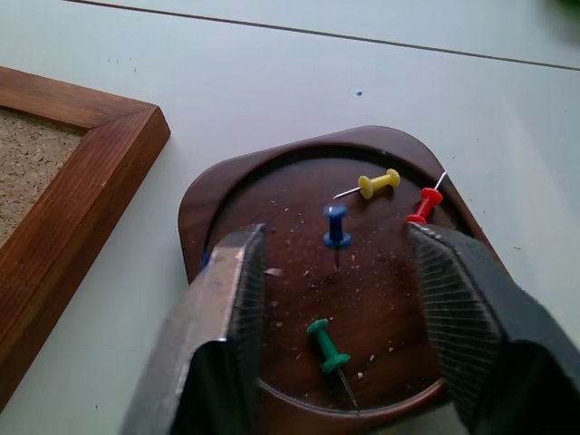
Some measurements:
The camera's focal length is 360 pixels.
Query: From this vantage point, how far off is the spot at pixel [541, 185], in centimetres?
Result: 14.1 cm
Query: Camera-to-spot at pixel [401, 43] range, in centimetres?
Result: 17.9 cm
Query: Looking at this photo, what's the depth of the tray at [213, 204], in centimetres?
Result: 12.1 cm
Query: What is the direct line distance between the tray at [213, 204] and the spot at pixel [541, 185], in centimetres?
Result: 12.9 cm
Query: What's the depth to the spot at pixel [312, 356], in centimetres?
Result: 10.3 cm
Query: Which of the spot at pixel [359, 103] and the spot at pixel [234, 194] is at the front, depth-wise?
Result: The spot at pixel [234, 194]
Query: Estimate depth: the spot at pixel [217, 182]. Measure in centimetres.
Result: 12.5 cm
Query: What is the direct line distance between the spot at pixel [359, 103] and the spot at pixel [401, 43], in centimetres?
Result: 4.9 cm
